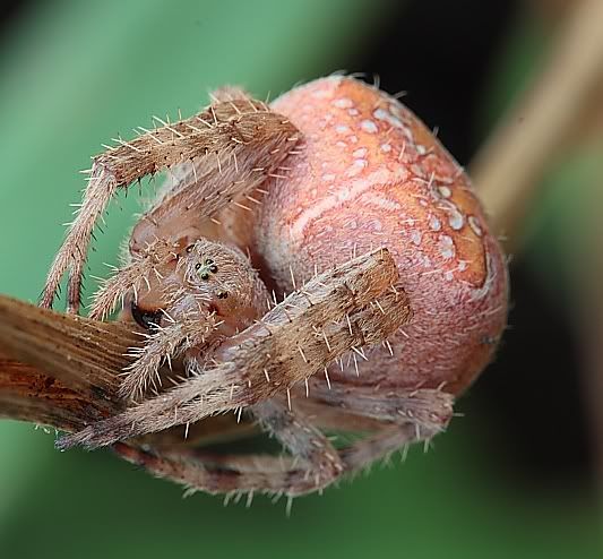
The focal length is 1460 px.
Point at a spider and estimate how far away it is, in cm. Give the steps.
Pixel: (292, 283)
Opposite edges: (58, 443), (475, 198)
Size in the image = √((475 - 58)² + (443 - 198)²) = 484 px
Actual size ≈ 1.5 cm
Distance = focal length × actual size / size in the image = 1460 × 1.5 / 484 = 4.5 cm
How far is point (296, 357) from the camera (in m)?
0.042
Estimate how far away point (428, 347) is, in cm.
4.6
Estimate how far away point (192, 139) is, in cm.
4.5
